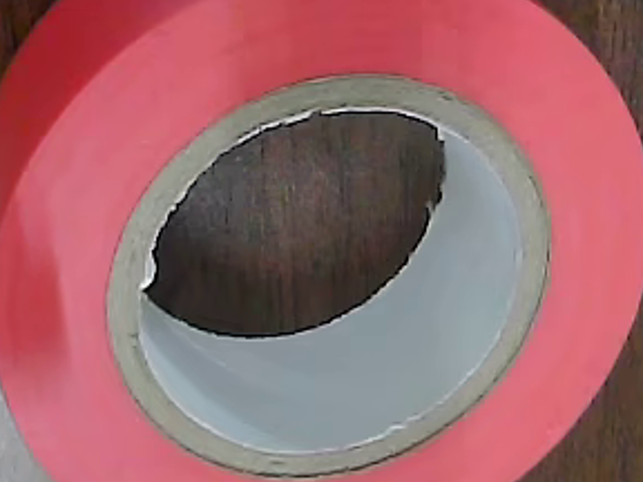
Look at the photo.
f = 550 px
Which is the closer of the two, the spot at x=597, y=449 or the spot at x=269, y=201? Answer: the spot at x=269, y=201
What is the distance between the camera and the spot at x=190, y=101? (in millimetres) Answer: 88 millimetres
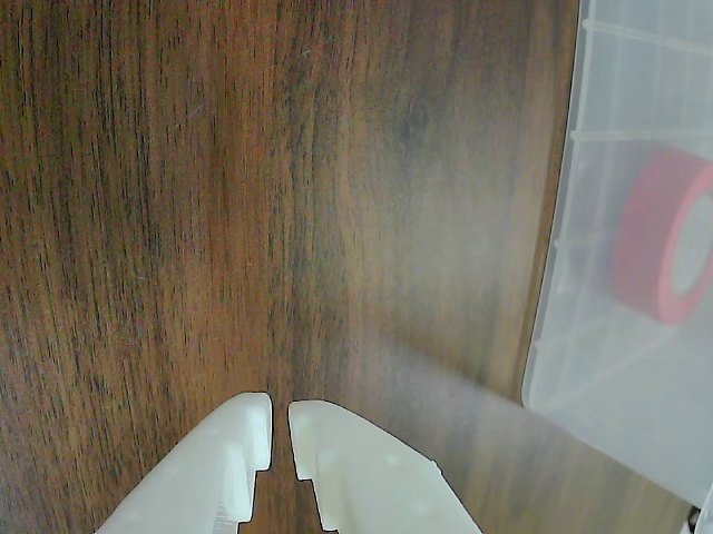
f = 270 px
Which is the closer of the two, the spot at x=148, y=175 or the spot at x=277, y=335? Answer: the spot at x=148, y=175
What is the distance between the camera and the spot at x=134, y=61? (in millimetres) Answer: 108 millimetres
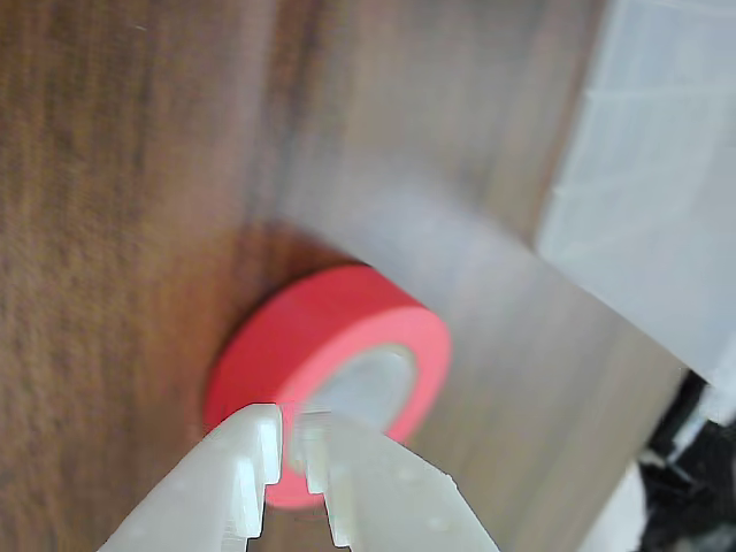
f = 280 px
What is the distance between the camera and the spot at x=153, y=376? (in millimetres) Answer: 126 millimetres
